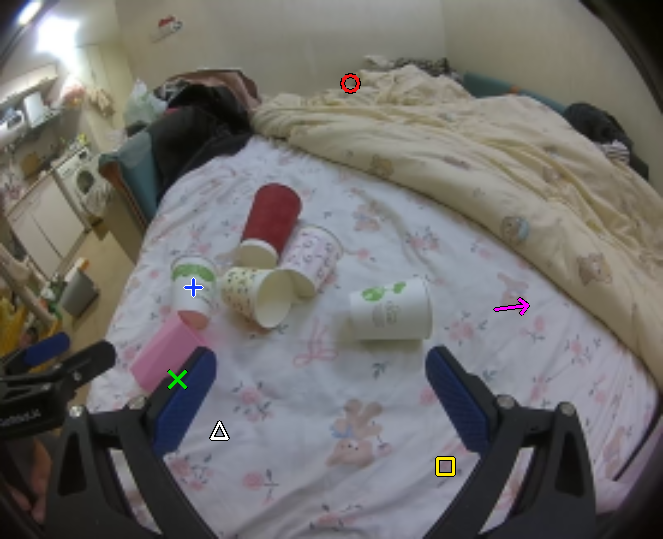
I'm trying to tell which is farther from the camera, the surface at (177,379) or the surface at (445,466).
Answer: the surface at (445,466)
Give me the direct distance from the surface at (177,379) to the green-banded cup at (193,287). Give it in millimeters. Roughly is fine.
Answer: 246 mm
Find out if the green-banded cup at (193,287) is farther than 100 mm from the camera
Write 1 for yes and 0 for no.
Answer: 1
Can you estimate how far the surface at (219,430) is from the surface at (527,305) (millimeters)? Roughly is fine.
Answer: 408 mm
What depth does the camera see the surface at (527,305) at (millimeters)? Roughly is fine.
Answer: 257 mm
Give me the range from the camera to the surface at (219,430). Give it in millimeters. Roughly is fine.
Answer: 224 mm
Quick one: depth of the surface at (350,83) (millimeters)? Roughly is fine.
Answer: 1229 mm
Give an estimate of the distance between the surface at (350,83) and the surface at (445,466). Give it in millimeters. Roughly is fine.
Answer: 1725 mm
